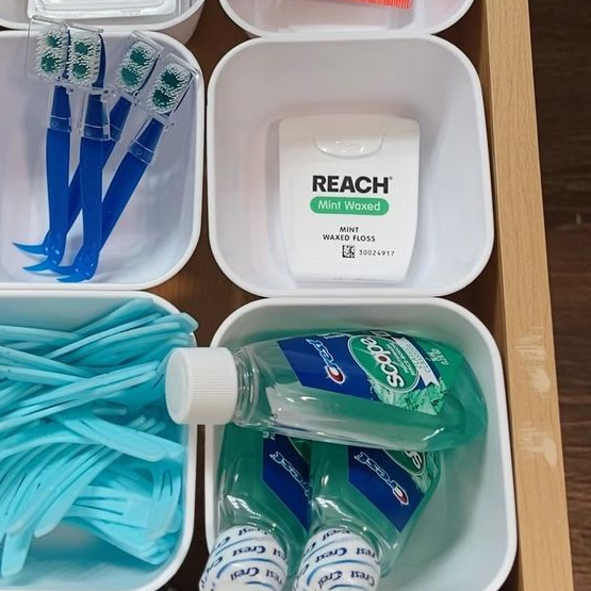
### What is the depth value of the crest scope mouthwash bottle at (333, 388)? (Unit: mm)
501mm.

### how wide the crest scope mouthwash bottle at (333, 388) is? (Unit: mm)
Something like 36mm.

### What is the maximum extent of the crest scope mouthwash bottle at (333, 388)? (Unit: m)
0.103m end to end.

